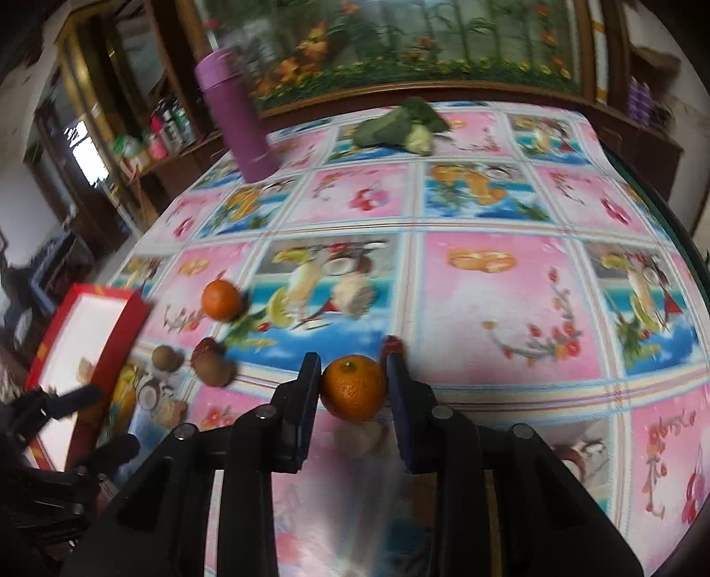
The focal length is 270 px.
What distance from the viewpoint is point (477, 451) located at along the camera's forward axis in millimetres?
57

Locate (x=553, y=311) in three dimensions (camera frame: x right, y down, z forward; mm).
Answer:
(135, 12, 146)

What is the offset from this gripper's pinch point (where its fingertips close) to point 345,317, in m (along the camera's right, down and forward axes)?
(-0.006, -0.020, 0.055)

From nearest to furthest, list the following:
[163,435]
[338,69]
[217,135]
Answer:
1. [163,435]
2. [338,69]
3. [217,135]

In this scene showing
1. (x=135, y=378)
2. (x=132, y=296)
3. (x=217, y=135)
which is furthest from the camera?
(x=217, y=135)

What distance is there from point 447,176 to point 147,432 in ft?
1.260

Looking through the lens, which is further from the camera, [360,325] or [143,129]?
[143,129]

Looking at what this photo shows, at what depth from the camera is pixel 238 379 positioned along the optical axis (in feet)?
0.559

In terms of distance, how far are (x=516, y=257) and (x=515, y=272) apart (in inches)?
0.65

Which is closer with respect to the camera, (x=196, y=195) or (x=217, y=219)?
(x=217, y=219)

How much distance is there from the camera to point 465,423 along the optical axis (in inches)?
2.70

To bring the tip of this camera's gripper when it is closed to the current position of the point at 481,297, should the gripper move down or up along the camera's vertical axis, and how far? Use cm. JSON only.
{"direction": "up", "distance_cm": 3.4}

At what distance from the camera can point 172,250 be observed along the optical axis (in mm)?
322

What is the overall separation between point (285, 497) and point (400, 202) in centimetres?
26.0

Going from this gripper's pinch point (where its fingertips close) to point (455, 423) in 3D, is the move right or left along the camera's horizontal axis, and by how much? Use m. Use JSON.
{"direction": "right", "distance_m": 0.029}

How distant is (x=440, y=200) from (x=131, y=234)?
4.102 m

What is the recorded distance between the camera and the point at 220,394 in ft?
0.539

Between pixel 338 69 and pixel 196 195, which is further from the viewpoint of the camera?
pixel 338 69

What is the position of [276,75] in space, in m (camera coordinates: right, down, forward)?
(-0.362, -1.042, 0.967)

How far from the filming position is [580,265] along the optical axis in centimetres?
16.1

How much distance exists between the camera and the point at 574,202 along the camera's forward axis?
0.208 meters

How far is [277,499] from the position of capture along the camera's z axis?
0.113 meters

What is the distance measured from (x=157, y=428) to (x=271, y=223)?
9.29 inches

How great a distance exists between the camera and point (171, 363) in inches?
7.04

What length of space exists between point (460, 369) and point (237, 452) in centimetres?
12.4

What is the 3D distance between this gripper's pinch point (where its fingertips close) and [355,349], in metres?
0.038

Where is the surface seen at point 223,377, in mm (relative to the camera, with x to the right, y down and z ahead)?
(-84, 56, 161)
